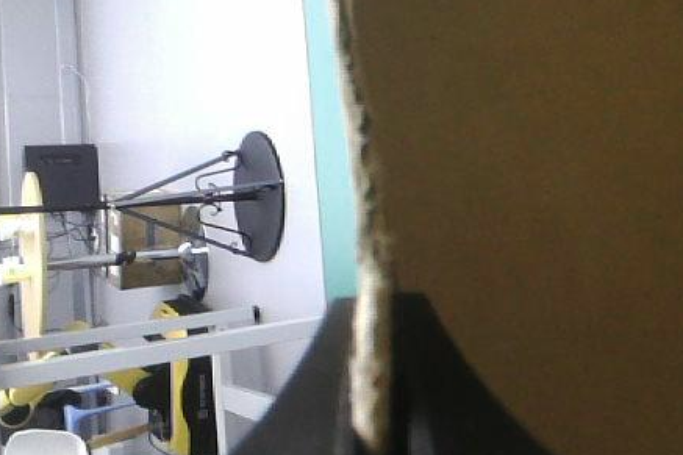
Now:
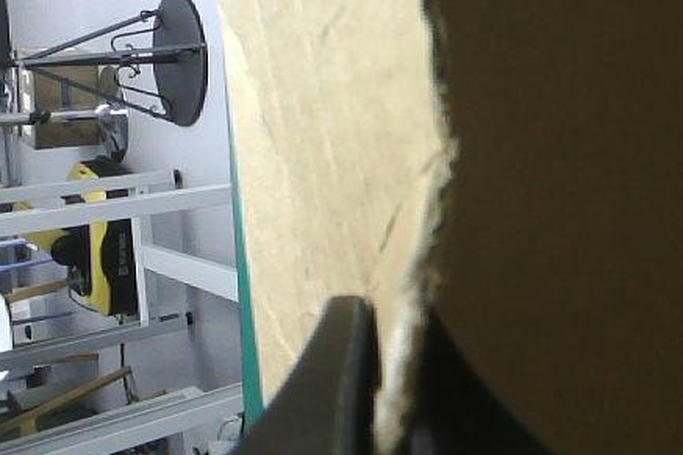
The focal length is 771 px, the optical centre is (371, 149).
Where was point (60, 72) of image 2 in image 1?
[146, 212]
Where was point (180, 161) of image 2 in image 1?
[258, 298]
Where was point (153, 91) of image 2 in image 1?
[234, 228]
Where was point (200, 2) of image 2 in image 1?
[278, 142]
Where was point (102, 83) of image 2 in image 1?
[185, 221]
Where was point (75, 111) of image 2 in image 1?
[159, 251]
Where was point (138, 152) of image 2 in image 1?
[218, 290]
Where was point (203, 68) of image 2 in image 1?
[281, 203]
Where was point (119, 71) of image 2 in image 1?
[202, 209]
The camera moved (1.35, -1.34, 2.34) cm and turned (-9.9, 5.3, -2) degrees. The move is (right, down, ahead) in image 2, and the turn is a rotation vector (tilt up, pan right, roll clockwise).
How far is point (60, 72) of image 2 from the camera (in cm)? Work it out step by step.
In image 1: (146, 212)
Lens distortion: small
Without the rotation = (146, 212) rotated by (9.9, -5.3, 2) degrees = (66, 69)
Disparity in x = 66 - 60 = 6 px, too small to triangulate
Depth by eye ≈ 352.0 cm
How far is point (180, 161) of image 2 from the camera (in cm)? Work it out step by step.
In image 1: (258, 298)
Lens distortion: small
Without the rotation = (258, 298) rotated by (9.9, -5.3, 2) degrees = (184, 159)
Disparity in x = 184 - 180 = 4 px, too small to triangulate
Depth by eye ≈ 321.1 cm
